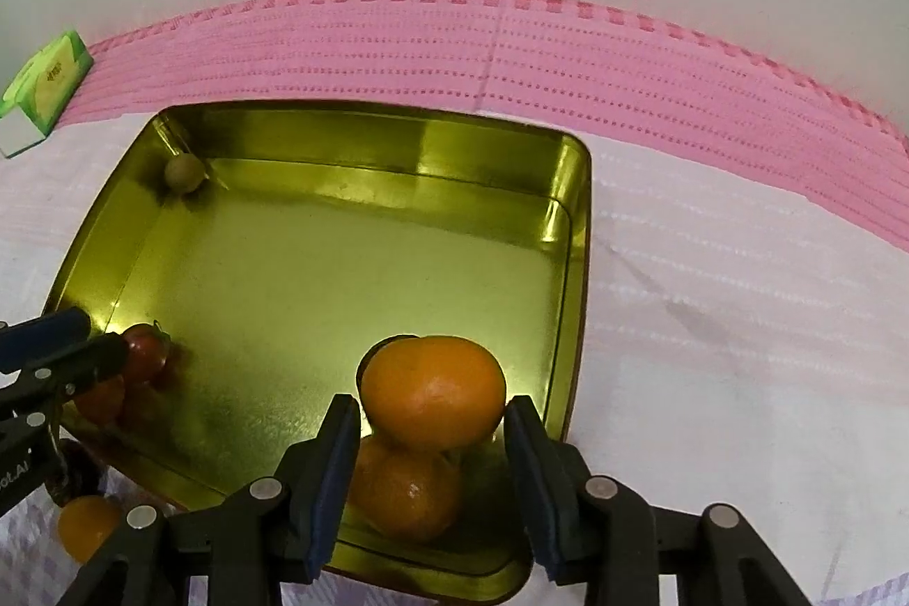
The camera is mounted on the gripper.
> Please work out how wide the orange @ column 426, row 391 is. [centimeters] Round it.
The orange @ column 426, row 391: about 4 cm.
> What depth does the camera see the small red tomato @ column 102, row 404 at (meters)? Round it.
Looks like 0.15 m.
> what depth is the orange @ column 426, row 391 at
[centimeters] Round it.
The orange @ column 426, row 391 sits about 11 cm away.
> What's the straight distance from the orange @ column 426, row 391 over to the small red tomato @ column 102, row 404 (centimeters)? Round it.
About 16 cm apart.
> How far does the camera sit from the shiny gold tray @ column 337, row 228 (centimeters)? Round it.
Somewhere near 21 cm.
